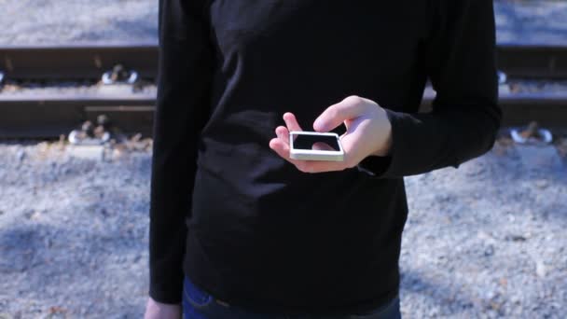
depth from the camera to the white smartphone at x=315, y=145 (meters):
1.11
